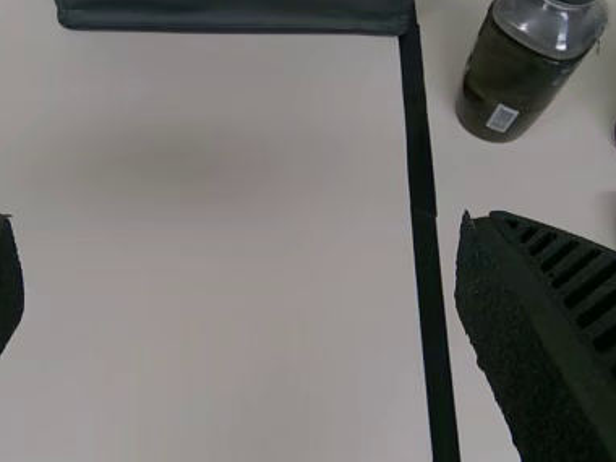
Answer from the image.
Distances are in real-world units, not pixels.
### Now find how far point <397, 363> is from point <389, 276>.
Approx. 6.1 cm

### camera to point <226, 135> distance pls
Approx. 49.8 cm

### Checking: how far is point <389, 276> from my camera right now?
Approx. 46.0 cm

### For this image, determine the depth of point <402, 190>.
Approx. 48.6 cm

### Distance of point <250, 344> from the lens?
Approx. 43.9 cm

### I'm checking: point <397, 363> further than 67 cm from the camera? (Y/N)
N

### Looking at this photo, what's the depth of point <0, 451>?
Approx. 40.8 cm

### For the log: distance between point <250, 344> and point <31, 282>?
Approx. 16.3 cm

